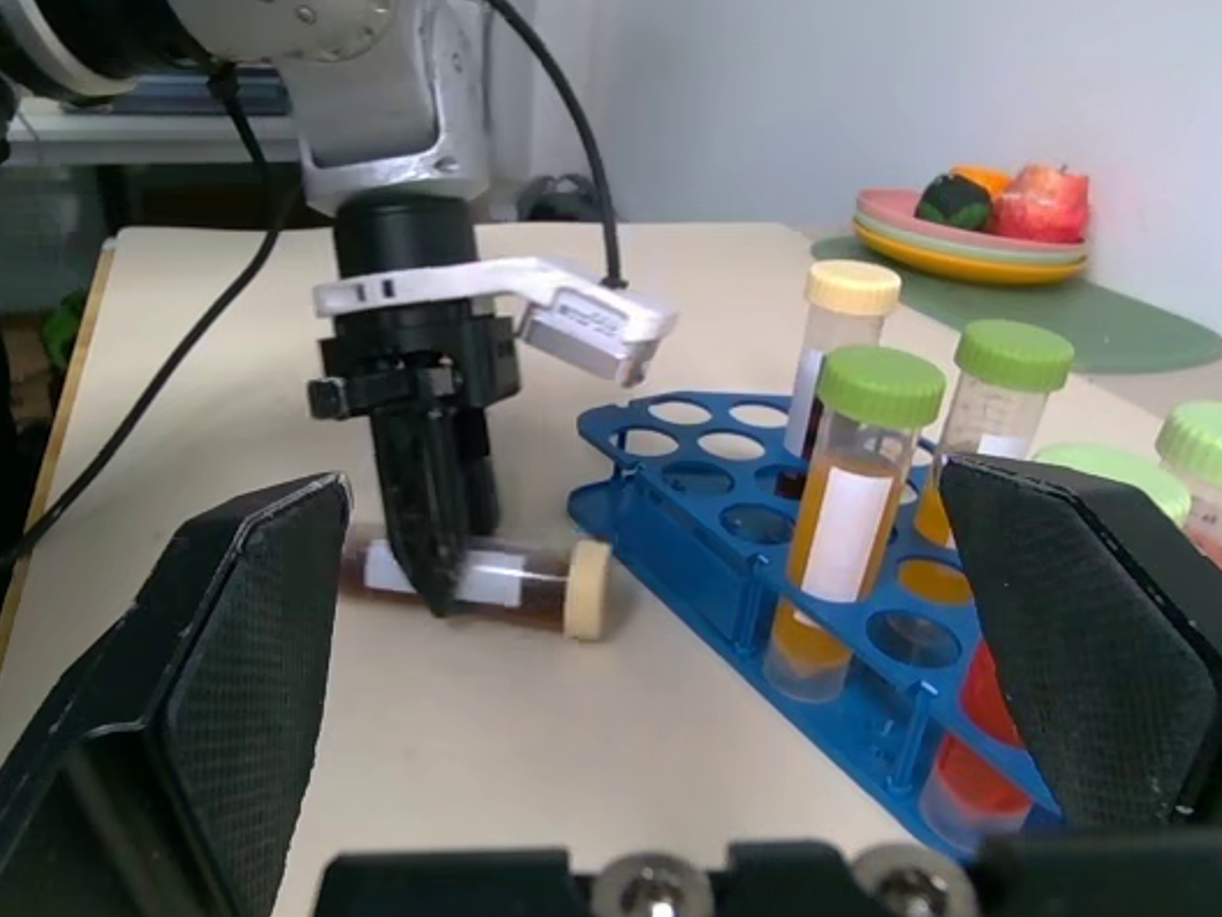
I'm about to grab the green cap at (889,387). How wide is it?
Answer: 3.5 centimeters
